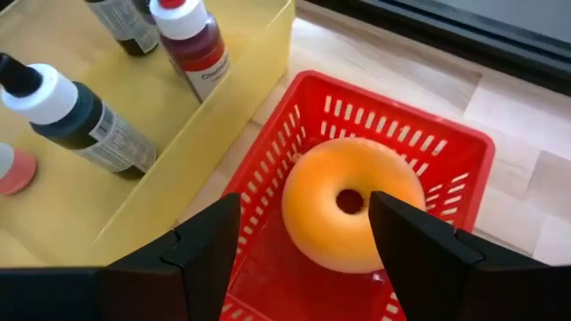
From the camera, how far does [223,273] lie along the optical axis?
0.085 meters

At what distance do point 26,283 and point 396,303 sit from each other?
6.91 inches

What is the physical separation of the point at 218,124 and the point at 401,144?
0.375 ft

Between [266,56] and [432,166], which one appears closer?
[432,166]

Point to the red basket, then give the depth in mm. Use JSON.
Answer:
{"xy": [446, 192], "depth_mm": 165}

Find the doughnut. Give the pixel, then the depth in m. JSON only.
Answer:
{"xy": [353, 213], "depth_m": 0.178}

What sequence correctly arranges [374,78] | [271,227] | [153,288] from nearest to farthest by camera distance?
[153,288]
[271,227]
[374,78]

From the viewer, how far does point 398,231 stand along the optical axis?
3.31 inches

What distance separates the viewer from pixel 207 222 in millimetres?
79

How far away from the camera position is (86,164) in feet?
0.745

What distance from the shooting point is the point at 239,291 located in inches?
7.03

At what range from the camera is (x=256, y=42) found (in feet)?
0.575

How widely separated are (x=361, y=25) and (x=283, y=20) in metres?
0.098

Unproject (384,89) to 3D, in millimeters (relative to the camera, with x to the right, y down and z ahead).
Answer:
(78, -54, 228)

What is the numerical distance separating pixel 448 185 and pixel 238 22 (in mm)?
225

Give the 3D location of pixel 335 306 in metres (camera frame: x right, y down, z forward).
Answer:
(0.030, 0.088, 0.170)

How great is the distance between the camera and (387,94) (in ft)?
0.743

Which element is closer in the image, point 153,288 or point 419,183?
point 153,288

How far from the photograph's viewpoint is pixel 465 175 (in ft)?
0.502
